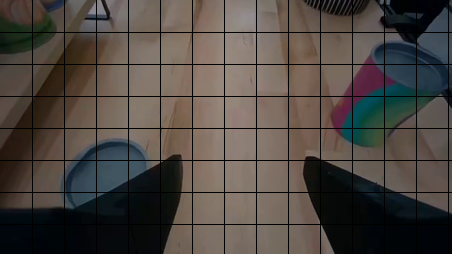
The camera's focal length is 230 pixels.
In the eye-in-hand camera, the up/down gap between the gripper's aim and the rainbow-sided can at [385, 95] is 2 centimeters up.
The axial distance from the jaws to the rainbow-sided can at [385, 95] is 9 centimeters.
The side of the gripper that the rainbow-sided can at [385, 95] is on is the right.
